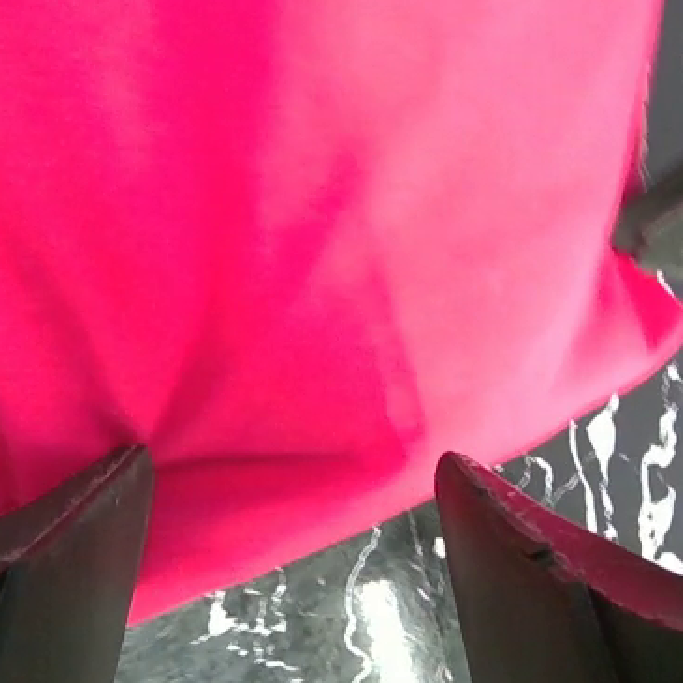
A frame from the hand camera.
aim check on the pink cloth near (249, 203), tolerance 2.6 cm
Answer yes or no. No.
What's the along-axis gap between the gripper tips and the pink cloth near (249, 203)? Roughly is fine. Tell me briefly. The approach-axis offset between the TCP and the pink cloth near (249, 203) is 4 cm.
